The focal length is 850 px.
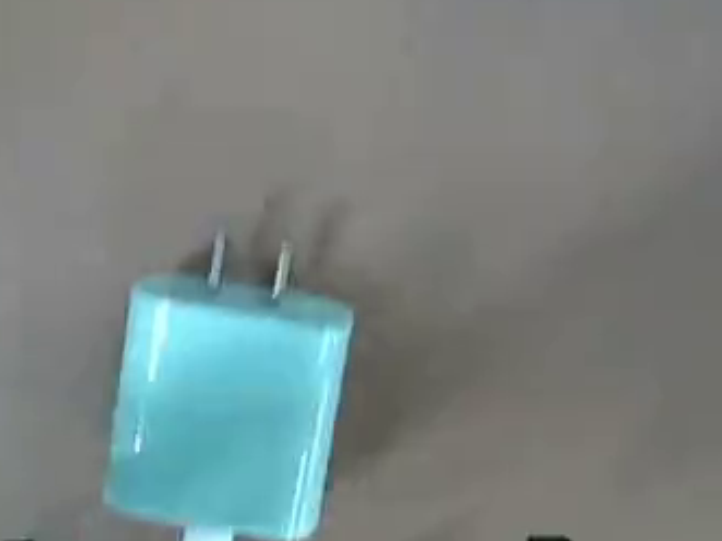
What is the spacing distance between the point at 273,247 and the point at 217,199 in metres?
0.016

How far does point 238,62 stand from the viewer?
173 mm

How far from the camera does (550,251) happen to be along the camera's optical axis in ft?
0.587

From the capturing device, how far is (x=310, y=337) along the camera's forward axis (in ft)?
0.507

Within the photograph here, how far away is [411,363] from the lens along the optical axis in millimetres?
183

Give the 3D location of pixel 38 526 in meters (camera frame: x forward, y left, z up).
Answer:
(0.189, 0.073, -0.058)

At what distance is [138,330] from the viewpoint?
15.5 centimetres

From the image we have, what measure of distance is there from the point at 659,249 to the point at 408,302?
0.176ft

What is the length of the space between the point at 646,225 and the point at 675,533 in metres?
0.069

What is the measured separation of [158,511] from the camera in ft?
0.522

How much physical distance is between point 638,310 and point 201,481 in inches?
3.80

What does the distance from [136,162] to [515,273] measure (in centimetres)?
8.3

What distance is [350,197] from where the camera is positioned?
177mm

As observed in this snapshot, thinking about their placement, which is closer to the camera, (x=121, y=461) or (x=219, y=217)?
(x=121, y=461)

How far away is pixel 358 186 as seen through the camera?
177 mm

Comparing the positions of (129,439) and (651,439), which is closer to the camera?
(129,439)

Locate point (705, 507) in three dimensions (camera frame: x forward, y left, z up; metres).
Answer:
(0.188, -0.075, -0.052)

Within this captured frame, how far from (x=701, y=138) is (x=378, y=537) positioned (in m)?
0.110

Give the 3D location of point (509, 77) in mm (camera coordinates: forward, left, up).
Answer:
(173, -30, 40)

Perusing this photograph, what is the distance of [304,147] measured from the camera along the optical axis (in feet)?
0.577
